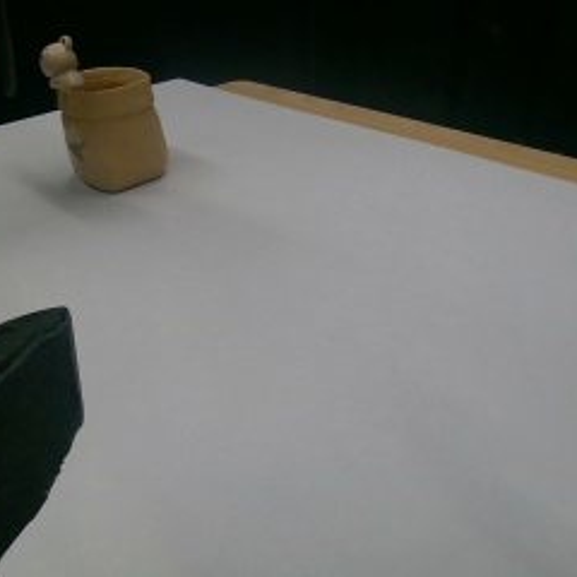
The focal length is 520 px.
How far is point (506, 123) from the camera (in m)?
1.559
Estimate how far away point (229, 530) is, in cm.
18.1
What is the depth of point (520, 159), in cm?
46.6
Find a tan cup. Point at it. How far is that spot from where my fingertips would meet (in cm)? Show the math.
Where the fingertips would meet: at (326, 318), depth ≈ 11.2 cm
Tan cup: at (111, 116), depth ≈ 38.0 cm
Ahead = object depth - fingertip depth = 38.0 - 11.2 = 26.8 cm
Right of the fingertips ≈ -13.5 cm
Down from the fingertips ≈ -13.2 cm
Straight-line distance = √(ahead² + right² + down²) = √(26.8² + (-13.5)² + (-13.2)²) = 32.8 cm
